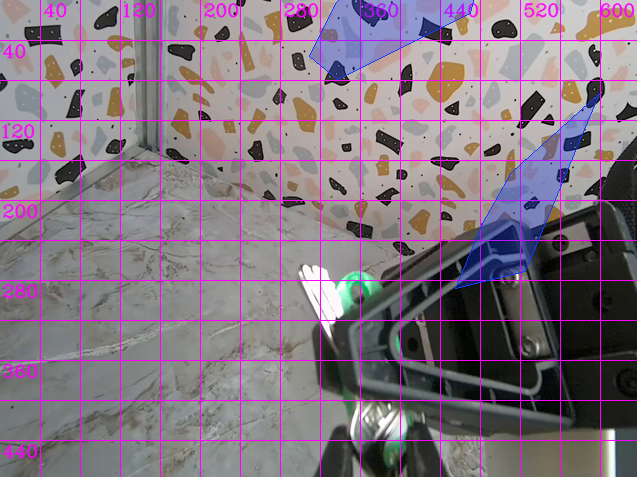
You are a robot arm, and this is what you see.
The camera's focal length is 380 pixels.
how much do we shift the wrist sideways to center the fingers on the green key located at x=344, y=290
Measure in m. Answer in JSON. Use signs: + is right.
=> {"right_m": -0.007}
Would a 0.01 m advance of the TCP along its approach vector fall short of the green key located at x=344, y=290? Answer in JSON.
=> {"value": true}
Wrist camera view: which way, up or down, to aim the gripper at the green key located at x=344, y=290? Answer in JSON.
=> {"value": "up"}
